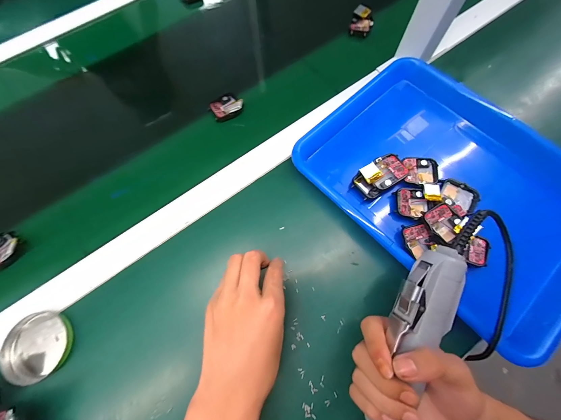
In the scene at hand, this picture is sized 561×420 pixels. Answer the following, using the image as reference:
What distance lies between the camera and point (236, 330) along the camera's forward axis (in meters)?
0.195

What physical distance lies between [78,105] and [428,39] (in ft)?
2.564

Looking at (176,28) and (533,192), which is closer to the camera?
(533,192)

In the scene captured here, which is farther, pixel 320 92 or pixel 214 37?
pixel 214 37

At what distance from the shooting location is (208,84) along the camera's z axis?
2.359ft

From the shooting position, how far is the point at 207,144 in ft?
1.457

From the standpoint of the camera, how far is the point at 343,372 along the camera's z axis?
249 millimetres

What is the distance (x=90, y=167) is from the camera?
69.6cm

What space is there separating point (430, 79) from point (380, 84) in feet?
0.244

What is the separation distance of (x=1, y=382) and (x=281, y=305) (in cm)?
29.5

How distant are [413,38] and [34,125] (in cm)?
81.6

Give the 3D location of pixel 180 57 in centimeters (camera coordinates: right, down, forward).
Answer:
(-28.0, -42.5, 68.2)

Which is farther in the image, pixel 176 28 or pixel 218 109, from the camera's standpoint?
pixel 176 28

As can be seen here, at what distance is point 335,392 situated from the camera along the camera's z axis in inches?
9.67

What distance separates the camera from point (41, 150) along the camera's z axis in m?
0.613

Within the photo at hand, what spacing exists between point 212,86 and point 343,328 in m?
0.725

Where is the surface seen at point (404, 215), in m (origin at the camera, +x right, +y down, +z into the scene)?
(0.148, 0.006, 0.292)

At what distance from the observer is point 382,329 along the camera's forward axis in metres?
0.206

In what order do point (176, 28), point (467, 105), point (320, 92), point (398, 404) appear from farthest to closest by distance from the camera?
point (176, 28) > point (320, 92) > point (467, 105) > point (398, 404)

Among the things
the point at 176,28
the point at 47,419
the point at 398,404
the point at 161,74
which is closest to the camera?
the point at 398,404

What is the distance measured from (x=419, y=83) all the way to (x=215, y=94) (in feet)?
1.871

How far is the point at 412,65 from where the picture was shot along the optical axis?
34.9 centimetres

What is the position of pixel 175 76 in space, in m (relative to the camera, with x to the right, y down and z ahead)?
(-0.305, -0.387, 0.708)
